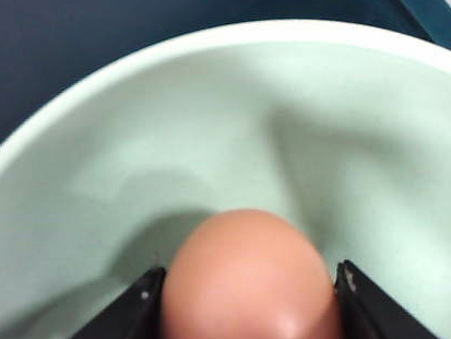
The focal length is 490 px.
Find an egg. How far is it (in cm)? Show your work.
Pixel: (252, 319)
Edges: (161, 317), (339, 317)
Span in the image = 339 - 161 = 178 px
Real span: about 3.8 cm
Depth = focal length * real span / span in the image = 490 * 3.8 / 178 = 10.5 cm
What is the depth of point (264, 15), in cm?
13.9
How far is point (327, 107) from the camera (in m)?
0.107
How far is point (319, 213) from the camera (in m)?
0.135
